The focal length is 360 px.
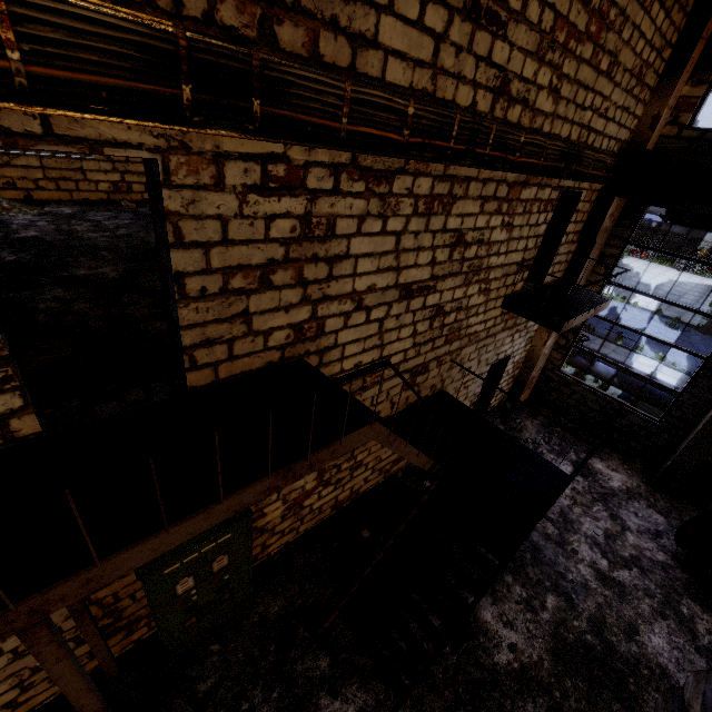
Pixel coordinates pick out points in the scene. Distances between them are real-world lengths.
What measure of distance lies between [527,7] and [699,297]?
119ft

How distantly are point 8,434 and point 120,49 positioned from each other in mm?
2963

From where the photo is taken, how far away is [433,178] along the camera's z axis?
4676 mm

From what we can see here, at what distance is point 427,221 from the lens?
5027mm

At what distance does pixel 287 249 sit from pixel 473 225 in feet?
11.4

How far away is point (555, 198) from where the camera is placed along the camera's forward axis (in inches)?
287

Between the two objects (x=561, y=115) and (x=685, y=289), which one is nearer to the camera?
(x=561, y=115)

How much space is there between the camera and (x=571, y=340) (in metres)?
10.9

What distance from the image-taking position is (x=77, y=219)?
324 inches

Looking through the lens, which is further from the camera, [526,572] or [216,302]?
[526,572]

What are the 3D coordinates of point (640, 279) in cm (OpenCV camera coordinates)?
(2539, -681, 3180)

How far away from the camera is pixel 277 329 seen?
4195mm

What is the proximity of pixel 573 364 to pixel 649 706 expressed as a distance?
10635mm

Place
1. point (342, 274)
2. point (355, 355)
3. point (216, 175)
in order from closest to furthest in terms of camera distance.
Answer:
point (216, 175) → point (342, 274) → point (355, 355)

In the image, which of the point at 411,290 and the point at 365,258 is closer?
the point at 365,258

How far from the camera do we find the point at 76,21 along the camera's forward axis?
204cm

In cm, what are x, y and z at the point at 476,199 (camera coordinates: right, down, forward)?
(188, -243, 553)

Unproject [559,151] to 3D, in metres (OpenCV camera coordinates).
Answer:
(3.59, -3.61, 6.30)

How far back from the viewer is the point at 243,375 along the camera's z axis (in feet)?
13.7

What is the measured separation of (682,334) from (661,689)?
881 inches

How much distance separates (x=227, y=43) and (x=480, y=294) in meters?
5.81

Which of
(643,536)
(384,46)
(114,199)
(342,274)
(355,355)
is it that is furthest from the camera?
(114,199)

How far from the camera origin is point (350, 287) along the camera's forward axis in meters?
4.66
